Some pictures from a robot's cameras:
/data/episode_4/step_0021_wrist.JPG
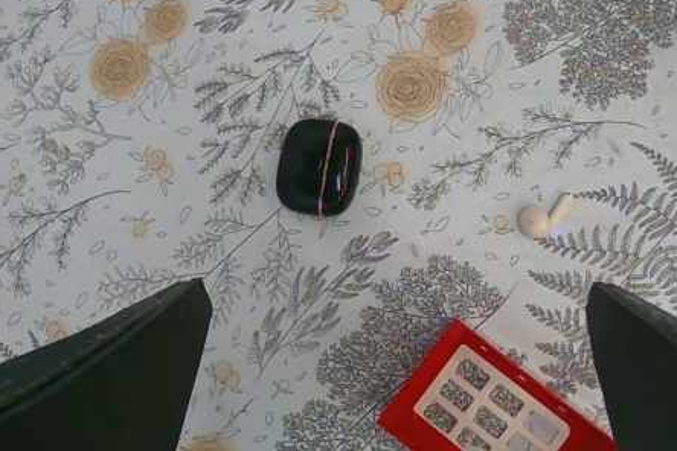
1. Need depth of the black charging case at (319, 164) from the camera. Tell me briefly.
Depth: 350 mm.
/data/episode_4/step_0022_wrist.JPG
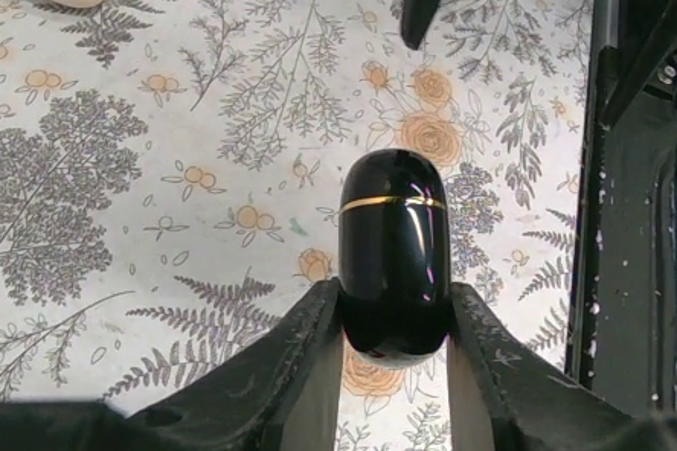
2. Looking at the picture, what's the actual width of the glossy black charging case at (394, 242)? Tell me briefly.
I'd estimate 21 mm.
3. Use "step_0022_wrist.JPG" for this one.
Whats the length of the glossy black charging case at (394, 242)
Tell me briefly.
Estimated 42 mm.
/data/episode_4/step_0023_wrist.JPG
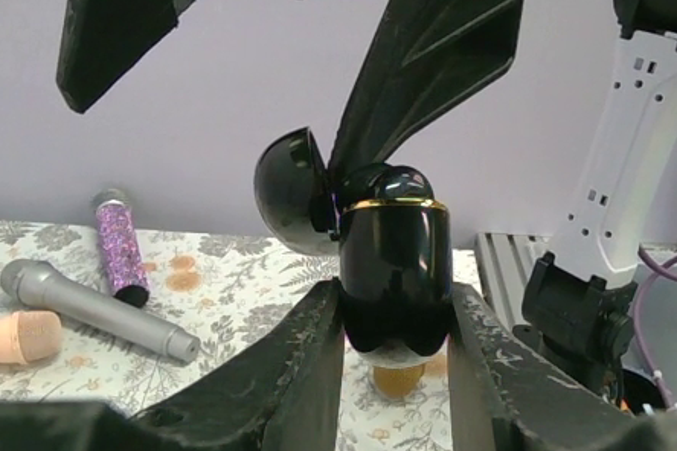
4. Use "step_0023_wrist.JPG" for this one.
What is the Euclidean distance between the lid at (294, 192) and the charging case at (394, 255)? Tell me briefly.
I'd say 23 mm.
